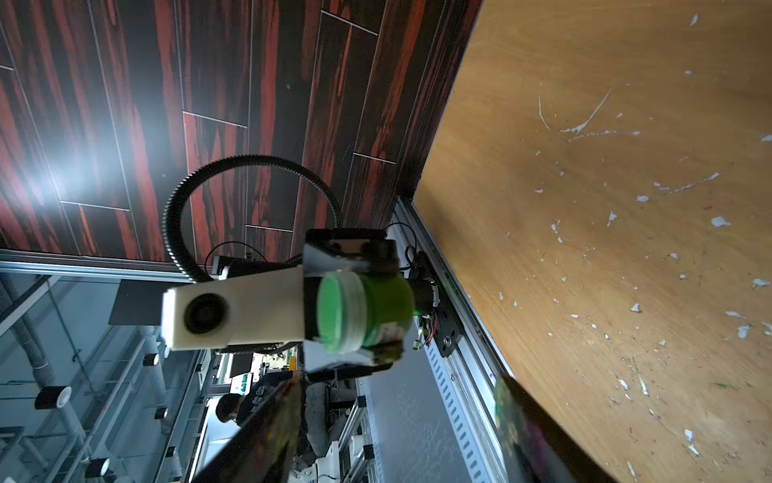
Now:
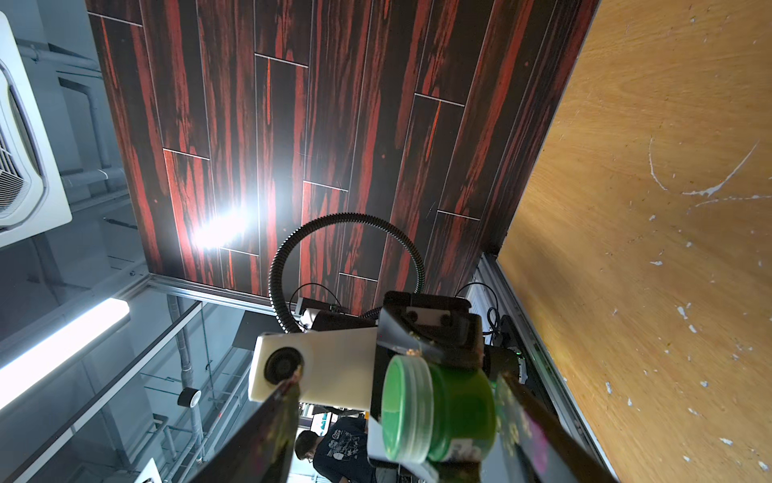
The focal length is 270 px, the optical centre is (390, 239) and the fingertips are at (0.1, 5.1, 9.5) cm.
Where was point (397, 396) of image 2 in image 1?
[333, 304]
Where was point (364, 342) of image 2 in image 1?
[291, 279]
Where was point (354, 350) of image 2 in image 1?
[281, 288]
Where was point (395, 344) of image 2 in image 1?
[323, 271]
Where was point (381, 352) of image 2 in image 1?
[310, 283]
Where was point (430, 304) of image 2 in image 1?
[350, 235]
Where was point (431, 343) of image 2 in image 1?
[358, 259]
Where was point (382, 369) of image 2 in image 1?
[313, 295]
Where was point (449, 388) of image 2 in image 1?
[376, 288]
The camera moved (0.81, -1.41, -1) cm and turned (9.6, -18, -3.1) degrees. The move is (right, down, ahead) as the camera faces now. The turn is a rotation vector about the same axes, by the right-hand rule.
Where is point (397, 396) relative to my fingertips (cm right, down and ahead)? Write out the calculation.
Match in image 1: (333, 304)
Lens distortion: small, but non-square pixels can throw off triangulation
Depth by eye: about 9.9 cm
Right of the camera: about 0.3 cm
Down from the camera: about 5.4 cm
Offset = (right, down, depth) - fingertips = (0.3, 5.4, 9.9) - (0.1, 5.1, 9.5) = (0.2, 0.3, 0.4) cm
Between the fingers? yes
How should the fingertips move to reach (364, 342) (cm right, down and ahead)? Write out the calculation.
Match in image 1: (291, 279)
Lens distortion: small, but non-square pixels can throw off triangulation
Depth by eye: about 19.1 cm
Right of the camera: about -1.8 cm
Down from the camera: about 6.8 cm
Offset = (right, down, depth) - fingertips = (-1.8, 6.8, 19.1) - (0.1, 5.1, 9.5) = (-1.9, 1.7, 9.6) cm
Between the fingers? no
